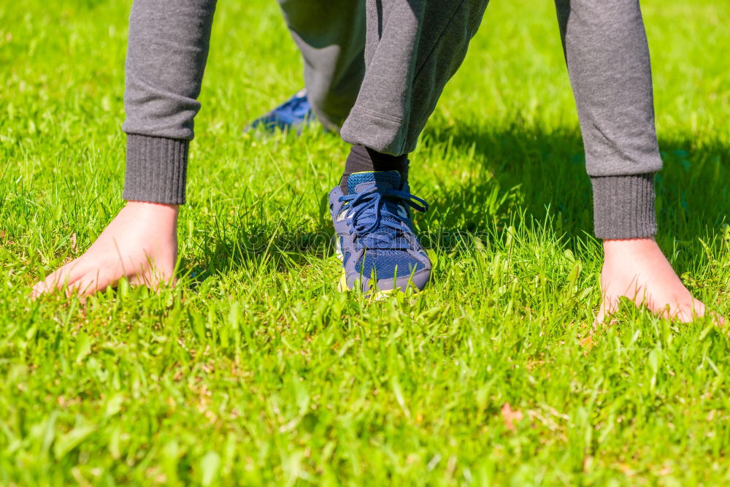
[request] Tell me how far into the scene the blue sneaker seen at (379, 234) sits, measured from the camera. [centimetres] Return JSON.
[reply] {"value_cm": 118.1}
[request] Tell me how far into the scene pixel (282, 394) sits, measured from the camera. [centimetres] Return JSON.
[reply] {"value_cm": 97.5}
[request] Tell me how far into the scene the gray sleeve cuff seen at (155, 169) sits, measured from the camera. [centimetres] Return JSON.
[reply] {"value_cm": 107.9}
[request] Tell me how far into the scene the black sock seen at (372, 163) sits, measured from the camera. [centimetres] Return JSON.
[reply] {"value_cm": 123.4}
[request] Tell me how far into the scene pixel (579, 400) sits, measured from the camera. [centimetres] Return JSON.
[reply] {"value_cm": 99.2}
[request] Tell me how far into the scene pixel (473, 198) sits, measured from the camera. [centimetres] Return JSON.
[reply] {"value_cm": 140.6}
